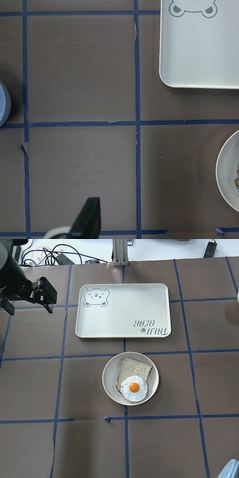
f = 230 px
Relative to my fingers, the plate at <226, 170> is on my right.
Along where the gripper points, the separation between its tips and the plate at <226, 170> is 328 mm.
